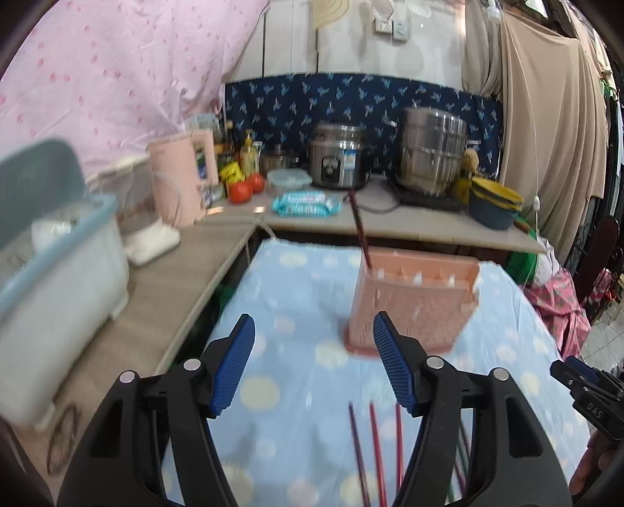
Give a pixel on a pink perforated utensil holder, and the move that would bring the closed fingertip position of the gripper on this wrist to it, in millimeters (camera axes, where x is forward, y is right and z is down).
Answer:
(413, 304), offset (141, 124, 28)

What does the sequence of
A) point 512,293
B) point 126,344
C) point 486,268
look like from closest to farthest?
point 126,344
point 512,293
point 486,268

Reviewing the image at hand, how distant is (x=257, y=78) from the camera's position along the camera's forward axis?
0.93 meters

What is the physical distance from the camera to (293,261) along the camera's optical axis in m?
0.53

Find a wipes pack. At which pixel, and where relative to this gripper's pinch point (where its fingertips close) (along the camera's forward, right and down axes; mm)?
(304, 204), offset (568, -23, -178)

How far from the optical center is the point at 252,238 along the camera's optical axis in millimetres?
667

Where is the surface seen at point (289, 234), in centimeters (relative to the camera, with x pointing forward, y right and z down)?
(69.2, -6.6, -5.5)

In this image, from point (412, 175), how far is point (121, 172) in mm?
885

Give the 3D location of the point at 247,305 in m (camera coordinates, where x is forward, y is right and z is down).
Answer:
(0.405, -0.114, 0.093)

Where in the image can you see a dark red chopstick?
(360, 230)

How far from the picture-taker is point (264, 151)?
110.4 cm

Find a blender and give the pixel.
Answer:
(140, 218)

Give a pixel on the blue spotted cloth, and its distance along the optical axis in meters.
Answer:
(296, 296), 0.431 meters

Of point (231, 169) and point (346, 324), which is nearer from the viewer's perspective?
point (346, 324)

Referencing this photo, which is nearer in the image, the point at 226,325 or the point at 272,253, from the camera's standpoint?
the point at 226,325

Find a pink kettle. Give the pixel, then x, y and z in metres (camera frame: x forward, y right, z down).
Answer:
[183, 175], at (0.526, -0.331, -0.199)

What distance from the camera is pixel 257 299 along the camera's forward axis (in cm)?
41.9

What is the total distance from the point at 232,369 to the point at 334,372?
26.0cm

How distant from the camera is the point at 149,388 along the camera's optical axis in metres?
0.06

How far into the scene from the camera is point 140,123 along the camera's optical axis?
1.712ft

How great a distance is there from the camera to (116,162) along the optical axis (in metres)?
0.35

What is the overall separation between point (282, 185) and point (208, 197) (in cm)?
26.0

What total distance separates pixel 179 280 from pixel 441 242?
2.254 ft
